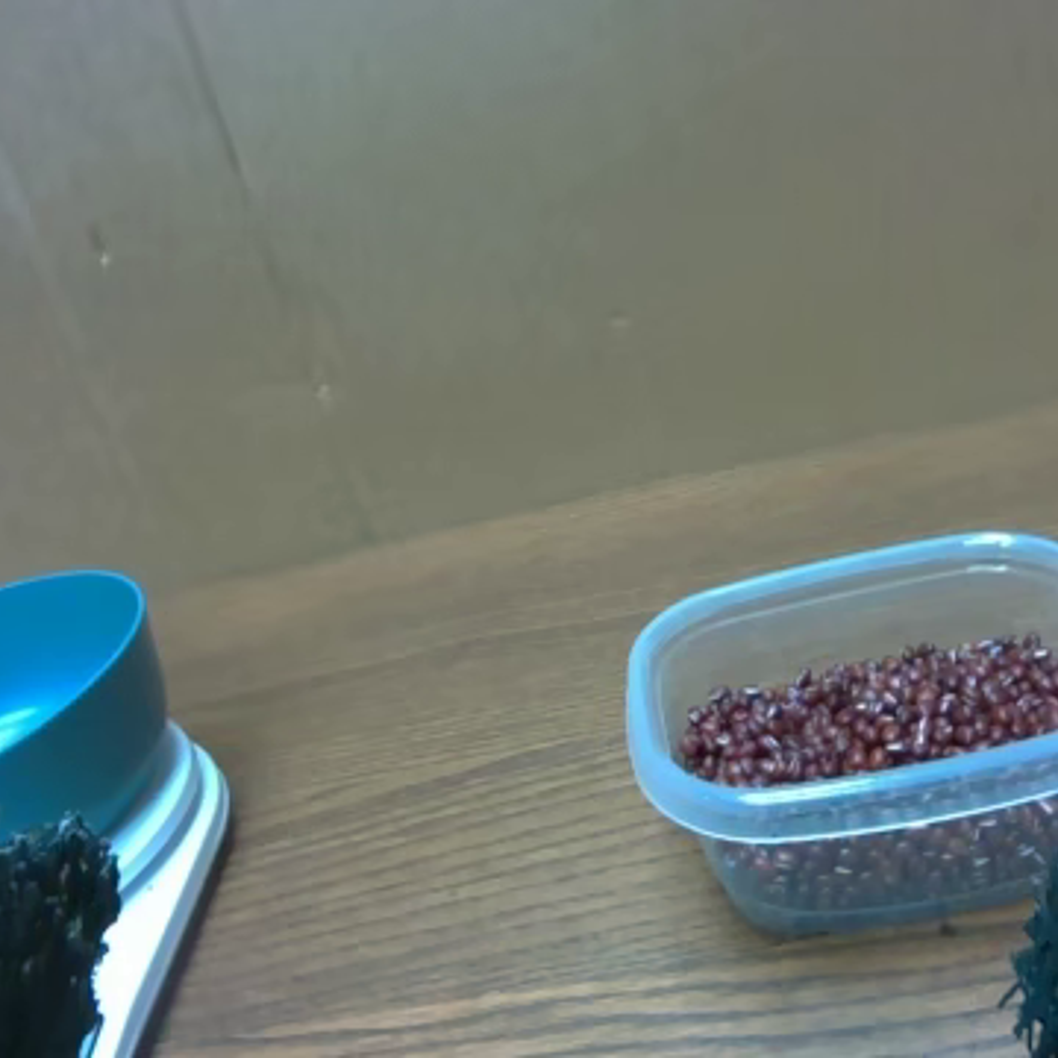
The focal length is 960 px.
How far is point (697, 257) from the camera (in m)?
0.57
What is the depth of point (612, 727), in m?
0.41
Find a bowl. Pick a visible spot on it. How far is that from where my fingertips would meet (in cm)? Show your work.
Where the fingertips would meet: pixel (584, 875), depth ≈ 9.5 cm
Bowl: pixel (909, 841), depth ≈ 26.2 cm
Ahead = object depth - fingertip depth = 26.2 - 9.5 = 16.7 cm
Right of the fingertips ≈ 8.9 cm
Down from the fingertips ≈ 5.3 cm
Distance = √(ahead² + right² + down²) = √(16.7² + 8.9² + 5.3²) = 19.7 cm
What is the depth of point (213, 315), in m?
0.58
